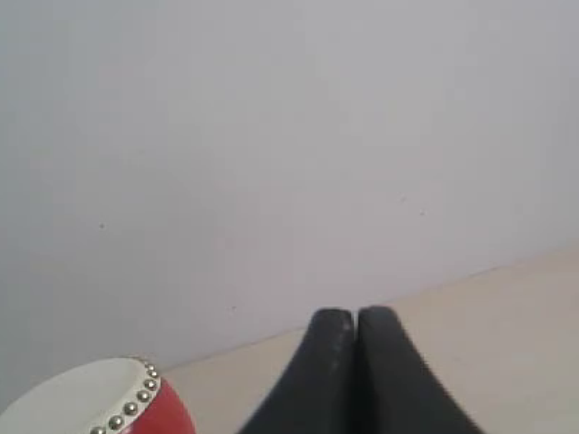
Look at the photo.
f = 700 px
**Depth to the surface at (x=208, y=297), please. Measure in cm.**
The depth is 68.6 centimeters.

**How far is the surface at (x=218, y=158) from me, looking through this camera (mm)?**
Depth: 629 millimeters.

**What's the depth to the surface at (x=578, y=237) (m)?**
0.672 meters, roughly.

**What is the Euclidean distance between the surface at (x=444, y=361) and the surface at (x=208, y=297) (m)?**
Around 0.235 meters, point to point.

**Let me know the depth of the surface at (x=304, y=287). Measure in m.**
0.684 meters or so.

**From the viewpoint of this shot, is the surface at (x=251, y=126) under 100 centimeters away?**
yes

